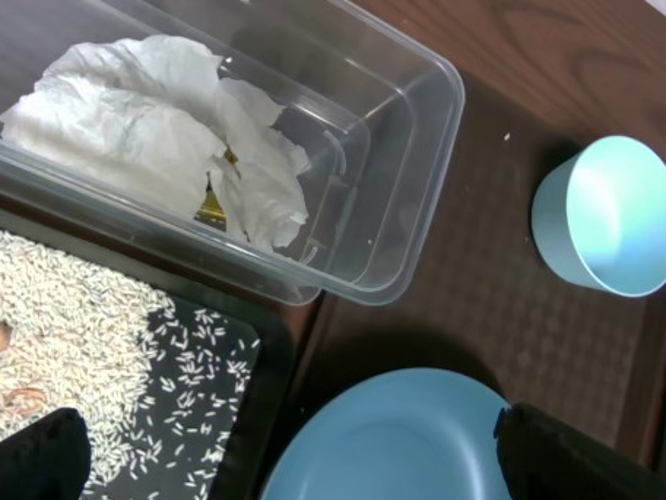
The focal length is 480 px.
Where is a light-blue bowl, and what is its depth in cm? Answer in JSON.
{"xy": [609, 218], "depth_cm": 39.0}
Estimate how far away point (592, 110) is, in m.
0.410
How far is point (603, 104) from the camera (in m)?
0.415
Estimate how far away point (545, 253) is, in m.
0.369
